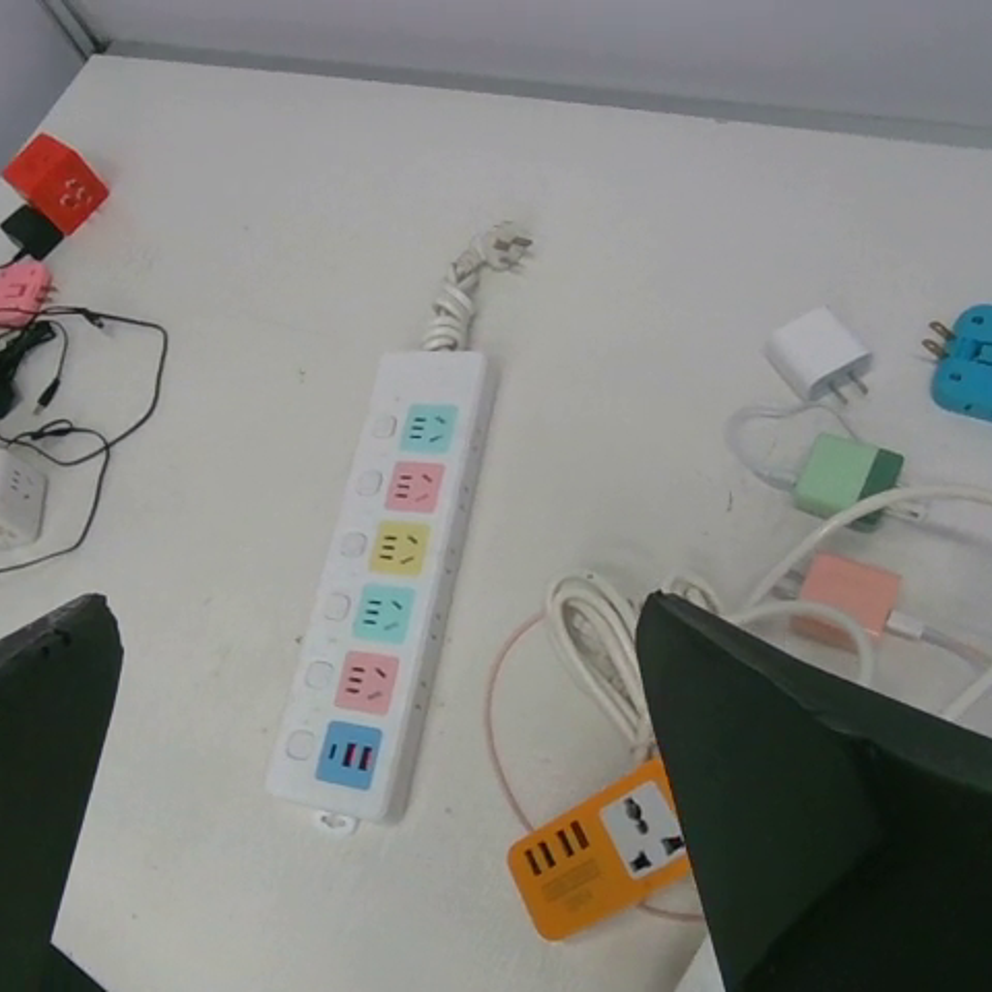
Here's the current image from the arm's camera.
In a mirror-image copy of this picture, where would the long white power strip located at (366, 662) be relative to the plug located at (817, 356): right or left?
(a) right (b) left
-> a
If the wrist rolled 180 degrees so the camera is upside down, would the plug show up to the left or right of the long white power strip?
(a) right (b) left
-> b
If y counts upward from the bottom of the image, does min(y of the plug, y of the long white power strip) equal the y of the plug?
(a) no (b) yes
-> a
